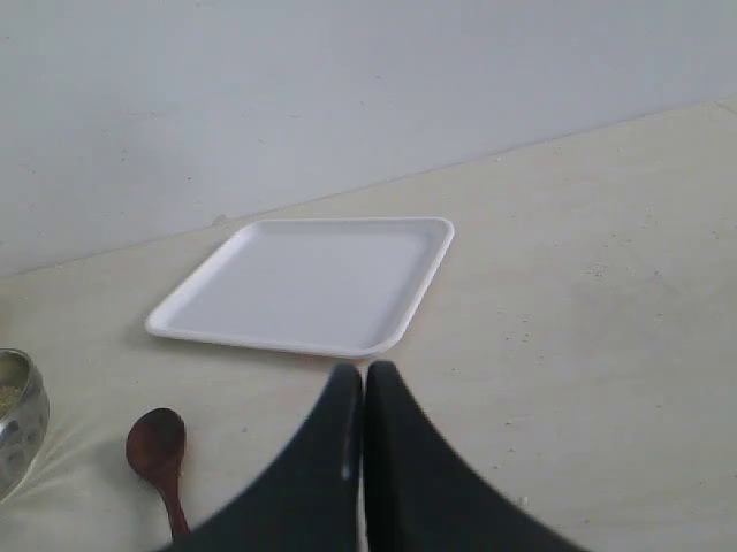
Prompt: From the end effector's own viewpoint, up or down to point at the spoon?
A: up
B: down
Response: B

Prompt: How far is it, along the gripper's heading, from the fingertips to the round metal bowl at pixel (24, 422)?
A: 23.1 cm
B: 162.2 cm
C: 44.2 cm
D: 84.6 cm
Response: A

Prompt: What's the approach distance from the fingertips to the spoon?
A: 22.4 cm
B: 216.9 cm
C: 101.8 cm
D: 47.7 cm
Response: A

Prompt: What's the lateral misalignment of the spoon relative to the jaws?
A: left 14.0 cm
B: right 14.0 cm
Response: A

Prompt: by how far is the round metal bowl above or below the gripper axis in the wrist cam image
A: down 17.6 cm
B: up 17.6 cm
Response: A

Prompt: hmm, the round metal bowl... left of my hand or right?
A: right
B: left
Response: B

